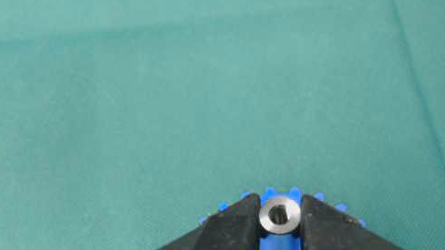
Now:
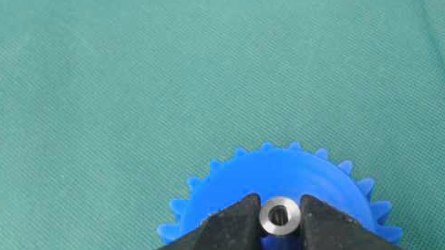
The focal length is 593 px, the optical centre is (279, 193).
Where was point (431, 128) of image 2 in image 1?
[417, 173]
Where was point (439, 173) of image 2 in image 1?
[425, 215]
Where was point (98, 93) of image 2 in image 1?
[118, 140]
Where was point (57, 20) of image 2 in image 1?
[82, 73]
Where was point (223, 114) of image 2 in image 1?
[231, 159]
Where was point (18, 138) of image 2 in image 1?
[46, 180]
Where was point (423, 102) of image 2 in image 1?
[410, 150]
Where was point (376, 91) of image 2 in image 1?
[368, 140]
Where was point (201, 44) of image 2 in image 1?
[210, 95]
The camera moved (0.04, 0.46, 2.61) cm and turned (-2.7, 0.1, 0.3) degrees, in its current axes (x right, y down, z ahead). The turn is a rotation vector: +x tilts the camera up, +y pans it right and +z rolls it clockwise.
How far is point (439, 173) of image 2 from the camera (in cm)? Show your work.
In image 1: (425, 215)
Lens distortion: small
Without the rotation = (425, 215) rotated by (2.7, -0.1, -0.3) degrees = (424, 186)
Parallax in x = 424 - 439 = -15 px
Pixels from centre = 424 - 279 = 145 px
Depth = (focal length * move right - pixels from centre * move ahead) / parallax = (593 * 0.04 - 145 * 2.61) / (-15) = (23.72 - 378.45) / (-15) = -354.73 / (-15) = 23.6 cm
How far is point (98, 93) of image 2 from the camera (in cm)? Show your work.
In image 1: (118, 140)
Lens distortion: small
Without the rotation = (118, 140) rotated by (2.7, -0.1, -0.3) degrees = (116, 113)
Parallax in y = 113 - 93 = 20 px
Pixels from centre = 113 - 193 = -80 px
Depth = (focal length * move down - pixels from centre * move ahead) / parallax = (593 * 0.46 - (-80) * 2.61) / 20 = (272.78 - (-208.8)) / 20 = 481.58 / 20 = 24.1 cm
